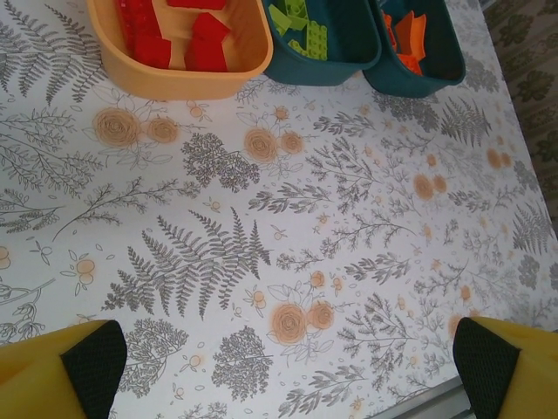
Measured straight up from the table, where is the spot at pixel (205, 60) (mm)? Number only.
31
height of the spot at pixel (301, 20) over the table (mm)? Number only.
25
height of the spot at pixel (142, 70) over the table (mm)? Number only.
59
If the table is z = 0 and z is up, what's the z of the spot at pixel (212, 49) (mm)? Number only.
33
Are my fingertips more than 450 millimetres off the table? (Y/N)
N
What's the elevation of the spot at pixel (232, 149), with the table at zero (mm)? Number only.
0
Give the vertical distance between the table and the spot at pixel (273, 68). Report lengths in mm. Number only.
20
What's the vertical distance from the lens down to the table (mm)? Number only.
319
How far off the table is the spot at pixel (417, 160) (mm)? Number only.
0
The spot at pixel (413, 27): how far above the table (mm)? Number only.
29
